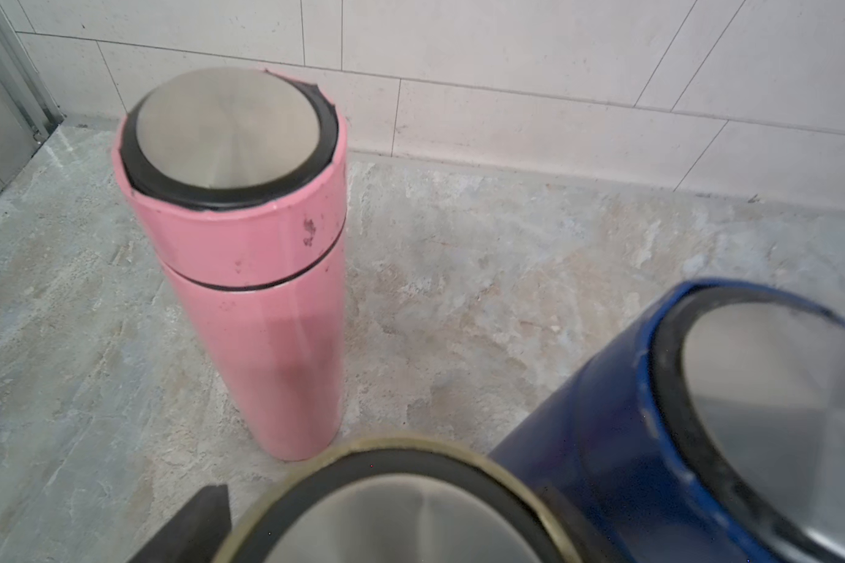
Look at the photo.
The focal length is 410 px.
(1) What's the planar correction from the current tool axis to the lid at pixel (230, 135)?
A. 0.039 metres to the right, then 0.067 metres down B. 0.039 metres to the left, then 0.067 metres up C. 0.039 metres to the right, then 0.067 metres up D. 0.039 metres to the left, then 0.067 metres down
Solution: B.
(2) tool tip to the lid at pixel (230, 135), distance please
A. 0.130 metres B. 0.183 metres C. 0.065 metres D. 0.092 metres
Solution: D.
